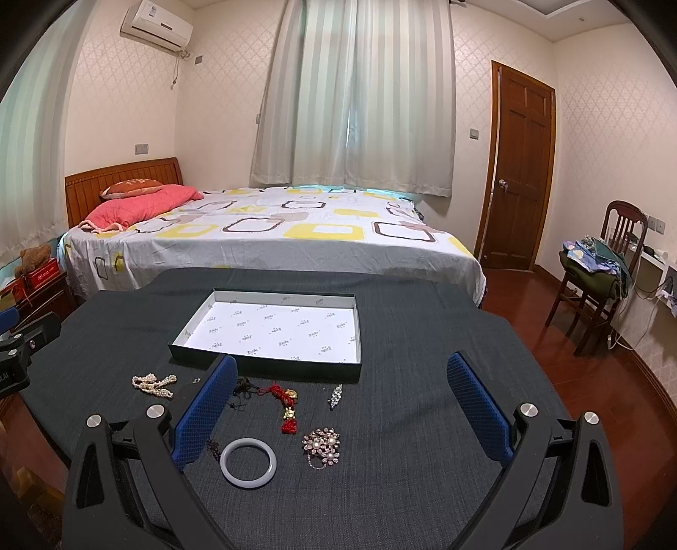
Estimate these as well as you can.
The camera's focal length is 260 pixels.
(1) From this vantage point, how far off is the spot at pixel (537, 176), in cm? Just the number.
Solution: 183.5
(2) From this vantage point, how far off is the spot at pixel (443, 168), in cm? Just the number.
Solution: 189.5
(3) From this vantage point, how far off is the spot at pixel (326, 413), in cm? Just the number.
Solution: 32.5
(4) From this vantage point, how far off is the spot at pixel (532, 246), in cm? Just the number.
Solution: 216.9
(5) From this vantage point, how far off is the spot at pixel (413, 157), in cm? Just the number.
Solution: 184.2
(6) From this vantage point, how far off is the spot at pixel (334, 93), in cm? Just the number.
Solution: 166.2
